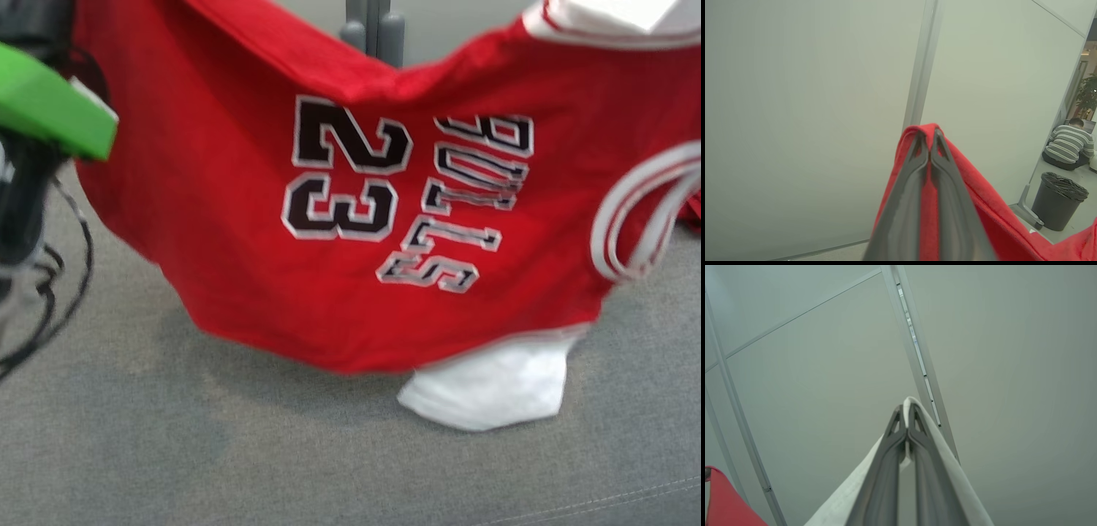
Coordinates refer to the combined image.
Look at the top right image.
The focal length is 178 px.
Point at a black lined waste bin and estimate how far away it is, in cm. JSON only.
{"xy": [1057, 200], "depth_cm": 115.3}
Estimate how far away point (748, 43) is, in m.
0.413
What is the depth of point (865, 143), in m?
0.635
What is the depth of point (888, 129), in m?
0.657
